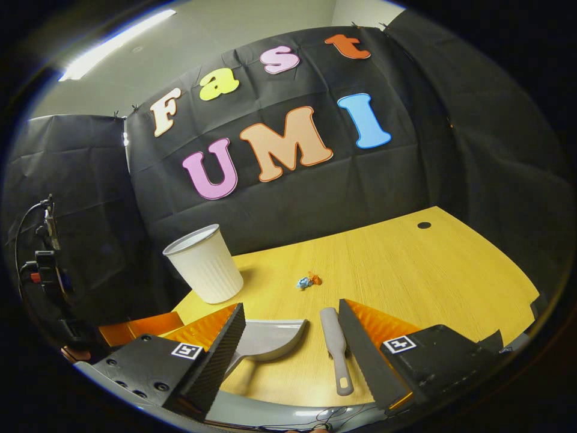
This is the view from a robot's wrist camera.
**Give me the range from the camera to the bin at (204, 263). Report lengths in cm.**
approx. 58.5 cm

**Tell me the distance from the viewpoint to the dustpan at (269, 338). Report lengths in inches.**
approx. 14.8 in

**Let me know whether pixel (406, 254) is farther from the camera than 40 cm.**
yes

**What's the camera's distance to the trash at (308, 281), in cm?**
approx. 58.4 cm

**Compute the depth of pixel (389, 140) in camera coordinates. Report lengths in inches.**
approx. 31.2 in

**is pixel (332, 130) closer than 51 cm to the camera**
no

